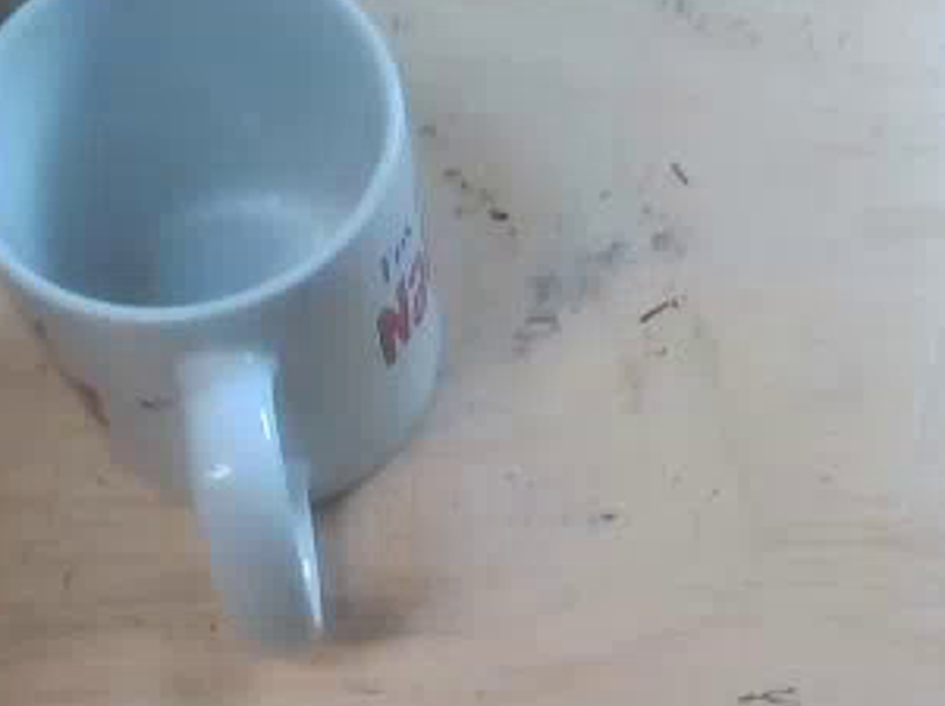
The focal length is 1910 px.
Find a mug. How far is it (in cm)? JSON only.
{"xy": [186, 189], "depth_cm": 41.7}
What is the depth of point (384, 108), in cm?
35.7
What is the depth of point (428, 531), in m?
0.419
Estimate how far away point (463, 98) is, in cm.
46.9
